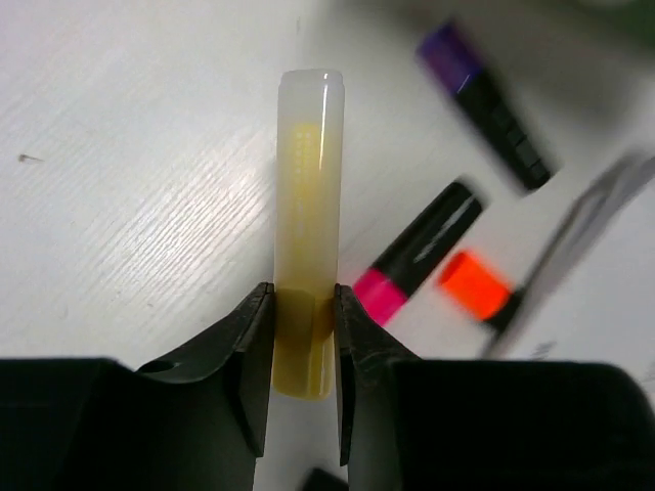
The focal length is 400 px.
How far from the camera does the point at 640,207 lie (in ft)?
0.83

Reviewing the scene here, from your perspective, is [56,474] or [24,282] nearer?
[56,474]

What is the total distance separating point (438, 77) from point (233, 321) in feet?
0.60

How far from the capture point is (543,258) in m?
0.24

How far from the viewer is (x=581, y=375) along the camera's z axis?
0.03 metres

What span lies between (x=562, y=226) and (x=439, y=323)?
0.321ft

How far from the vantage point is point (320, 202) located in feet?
0.45

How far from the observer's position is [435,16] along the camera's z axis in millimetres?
227

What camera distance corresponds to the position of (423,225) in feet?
0.71

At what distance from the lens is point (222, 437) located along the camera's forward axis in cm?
7.0

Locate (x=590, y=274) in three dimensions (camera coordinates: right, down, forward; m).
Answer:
(0.151, 0.014, 0.222)

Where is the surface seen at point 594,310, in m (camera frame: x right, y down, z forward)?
(0.153, 0.034, 0.222)

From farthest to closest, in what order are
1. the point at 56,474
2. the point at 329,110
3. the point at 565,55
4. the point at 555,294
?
the point at 565,55
the point at 555,294
the point at 329,110
the point at 56,474

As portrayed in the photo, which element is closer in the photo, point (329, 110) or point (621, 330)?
point (329, 110)

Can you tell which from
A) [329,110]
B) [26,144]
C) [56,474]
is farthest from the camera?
[26,144]

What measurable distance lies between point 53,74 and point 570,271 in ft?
0.93

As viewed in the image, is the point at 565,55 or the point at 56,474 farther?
the point at 565,55

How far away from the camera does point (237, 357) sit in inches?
3.23

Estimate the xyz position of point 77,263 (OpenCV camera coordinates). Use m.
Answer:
(-0.119, 0.007, 0.196)

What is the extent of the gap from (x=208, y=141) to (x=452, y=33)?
14.2cm

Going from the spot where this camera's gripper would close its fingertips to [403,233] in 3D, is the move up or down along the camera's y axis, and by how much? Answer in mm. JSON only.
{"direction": "up", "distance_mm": 25}

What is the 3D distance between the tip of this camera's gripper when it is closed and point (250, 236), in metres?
0.07

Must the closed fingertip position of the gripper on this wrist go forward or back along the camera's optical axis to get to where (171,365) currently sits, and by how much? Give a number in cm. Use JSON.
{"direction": "back", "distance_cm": 7.5}

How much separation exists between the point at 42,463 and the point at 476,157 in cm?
24.2

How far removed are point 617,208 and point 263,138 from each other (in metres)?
0.22

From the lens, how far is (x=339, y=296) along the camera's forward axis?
0.13 metres

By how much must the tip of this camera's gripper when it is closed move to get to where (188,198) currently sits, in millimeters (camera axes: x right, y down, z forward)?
(-61, -42, 55)
